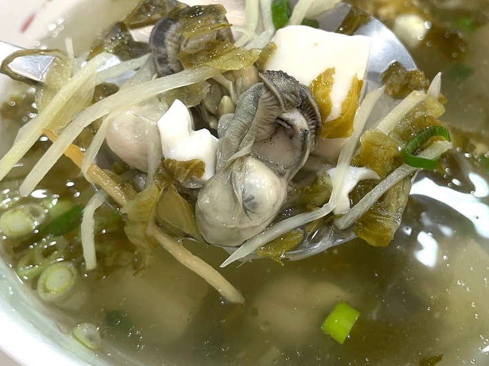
The physical width of the white tofu at 321,57 comes out to 2.3 cm.
In this image, the depth of the oyster at 257,158 is roughly 14.6 cm.
A ruler laid along the chopped green onion at 421,142 would read about 1.2 cm.
The estimate for the length of the oyster at 257,158 is 3.8 cm.
The real-world width of the green vegetable at 326,104 is close to 0.9 cm.
Side to side, the width of the chopped green onion at 421,142 is about 0.8 cm.
